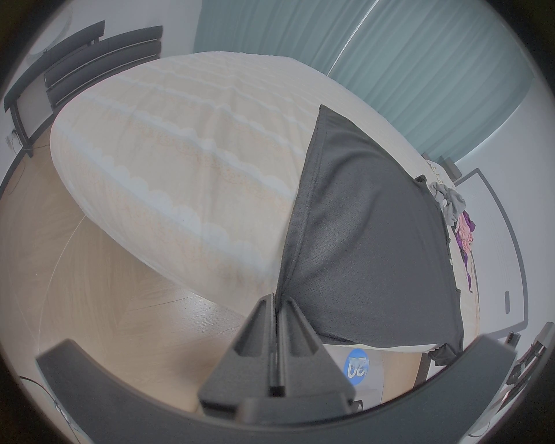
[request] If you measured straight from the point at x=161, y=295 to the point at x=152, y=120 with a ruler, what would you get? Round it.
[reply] Taking depth into account, the point at x=161, y=295 and the point at x=152, y=120 are 49 centimeters apart.
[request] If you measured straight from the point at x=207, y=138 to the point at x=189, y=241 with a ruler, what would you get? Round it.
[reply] Taking depth into account, the point at x=207, y=138 and the point at x=189, y=241 are 11 centimeters apart.
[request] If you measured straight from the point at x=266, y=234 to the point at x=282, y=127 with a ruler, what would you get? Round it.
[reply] Taking depth into account, the point at x=266, y=234 and the point at x=282, y=127 are 17 centimeters apart.
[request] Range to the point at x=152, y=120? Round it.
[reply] The distance between the lens and the point at x=152, y=120 is 13 centimeters.
